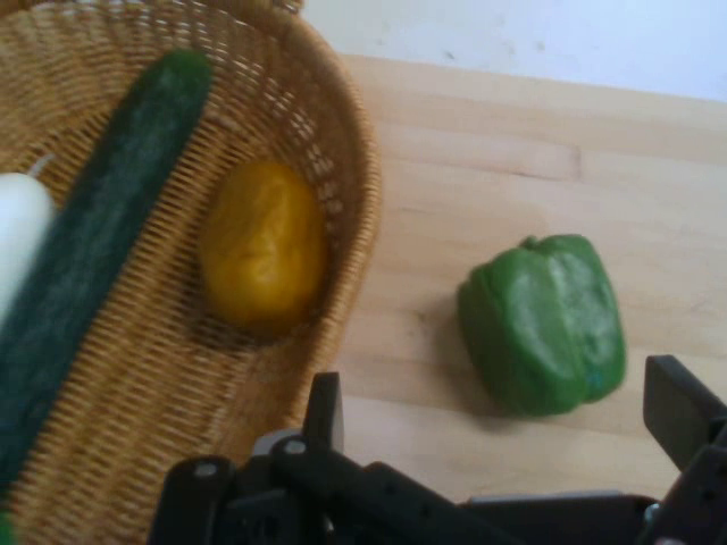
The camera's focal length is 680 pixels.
Input: Which of these is closer to the viewer: the wooden cutting board at <512, 148> or the long dark cucumber at <101, 227>?
Output: The long dark cucumber.
Input: Tell me the distance between the white vegetable at <17, 243> and the green pepper at <544, 324>.
Output: 9.9 inches.
Input: Does the white vegetable at <17, 243> appear deeper in the image than the spot at <347, 50>?
Output: No.
